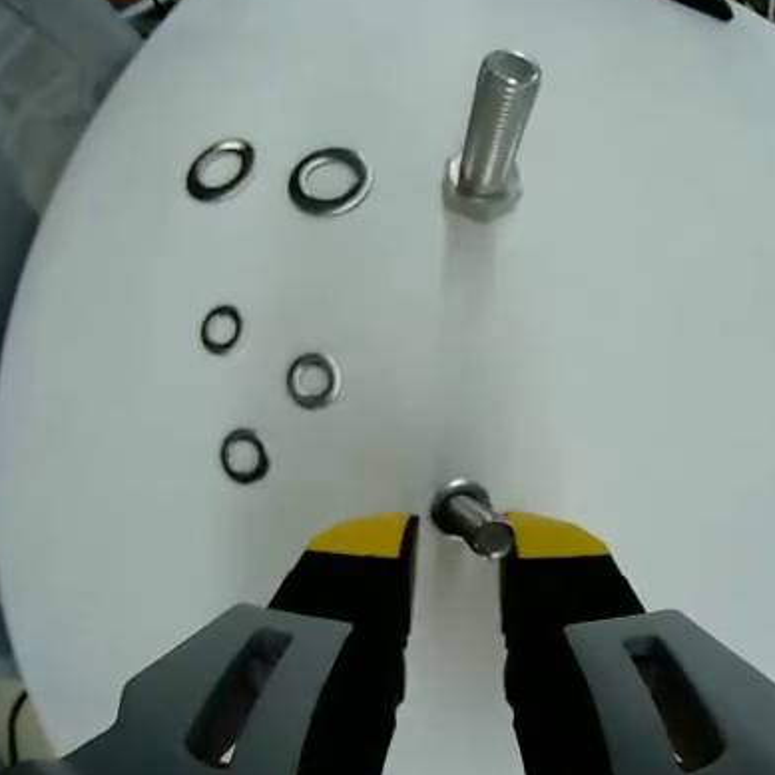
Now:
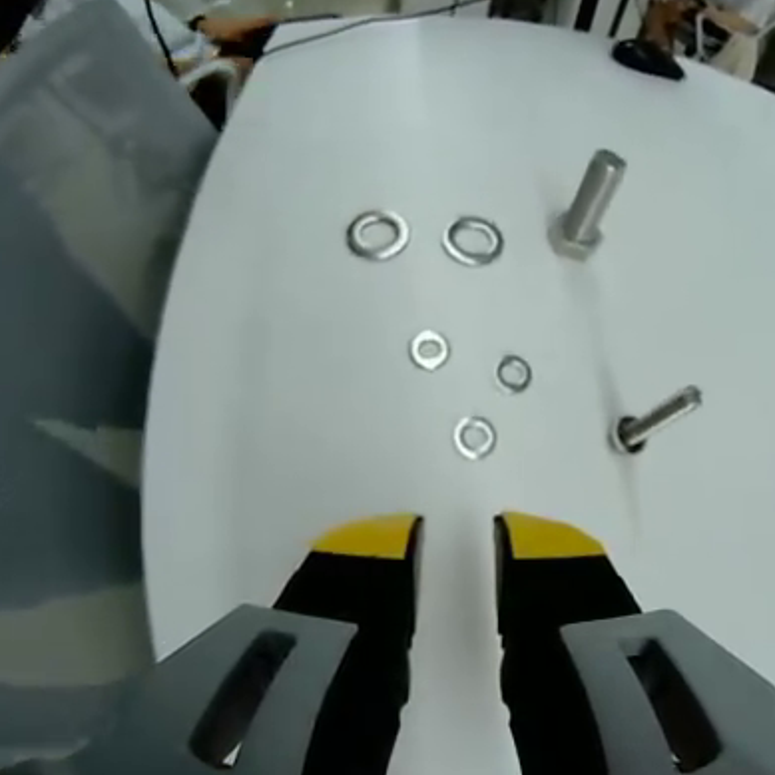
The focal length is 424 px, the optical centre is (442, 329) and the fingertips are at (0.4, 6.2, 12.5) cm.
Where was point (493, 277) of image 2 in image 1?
[340, 230]
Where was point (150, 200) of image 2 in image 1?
[48, 135]
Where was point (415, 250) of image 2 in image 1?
[256, 188]
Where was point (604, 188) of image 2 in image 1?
[505, 115]
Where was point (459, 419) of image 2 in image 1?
[230, 425]
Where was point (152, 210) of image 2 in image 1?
[49, 146]
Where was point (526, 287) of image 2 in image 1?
[384, 248]
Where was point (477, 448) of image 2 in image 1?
[242, 468]
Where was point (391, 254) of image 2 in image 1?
[229, 193]
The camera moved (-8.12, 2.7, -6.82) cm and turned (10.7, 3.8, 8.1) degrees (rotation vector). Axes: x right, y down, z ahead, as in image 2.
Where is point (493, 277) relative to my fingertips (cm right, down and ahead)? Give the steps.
Match in image 1: (340, 230)
Lens distortion: small
With the camera's turn undone = (340, 230) rotated by (-10.7, -3.8, -8.1) degrees = (305, 327)
Shift in x = 305 - 493 = -188 px
Pixels from centre = 305 - 442 = -137 px
Depth = (focal length * move right - pixels from centre * move ahead) / shift = (424 * (-8.12) - (-137) * (-6.82)) / (-188) = (-3442.88 - 934.34) / (-188) = -4377.22 / (-188) = 23.3 cm
Right of the camera = (x - centre x) * depth / focal length = (493 - 442) * 23.3 / 424 = 2.8 cm
Down from the camera = (y - centre y) * depth / focal length = (277 - 329) * 23.3 / 424 = -2.9 cm
Offset = (right, down, depth) - fingertips = (2.8, -2.9, 23.3) - (0.4, 6.2, 12.5) = (2.4, -9.1, 10.8) cm
Between the fingers? no
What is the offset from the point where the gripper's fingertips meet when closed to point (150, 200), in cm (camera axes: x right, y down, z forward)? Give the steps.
Match in image 1: (48, 135)
Lens distortion: too large to triangulate
Depth by eye: about 22.4 cm
Right of the camera: about -19.5 cm
Down from the camera: about -8.6 cm
Offset = (right, down, depth) - fingertips = (-19.5, -8.6, 22.4) - (0.4, 6.2, 12.5) = (-19.9, -14.8, 9.9) cm
Between the fingers? no
